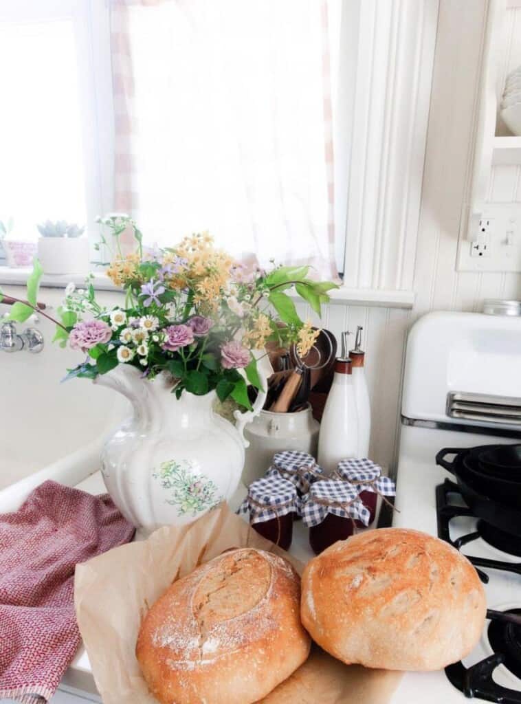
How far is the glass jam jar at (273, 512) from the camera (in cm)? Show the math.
Edges: (286, 479), (261, 536)
Real size ≈ 8.4 cm
Apparent size = √((286 - 261)² + (536 - 479)²) = 62 px
Focal length ≈ 470 px
Distance from the camera = focal length · real size / apparent size = 470 · 8.4 / 62 = 63.7 cm
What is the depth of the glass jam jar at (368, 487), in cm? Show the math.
Edges: (339, 463), (375, 517)
Real size ≈ 9.3 cm
Apparent size = √((375 - 339)² + (517 - 463)²) = 65 px
Distance from the camera = focal length · real size / apparent size = 470 · 9.3 / 65 = 67.2 cm
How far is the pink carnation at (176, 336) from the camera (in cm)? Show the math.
Edges: (162, 338), (194, 338)
Real size ≈ 3.6 cm
Apparent size = 194 - 162 = 32 px
Distance from the camera = focal length · real size / apparent size = 470 · 3.6 / 32 = 52.9 cm
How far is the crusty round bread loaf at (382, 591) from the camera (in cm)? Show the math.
Edges: (300, 599), (486, 599)
Real size ≈ 16.9 cm
Apparent size = 486 - 300 = 186 px
Distance from the camera = focal length · real size / apparent size = 470 · 16.9 / 186 = 42.7 cm
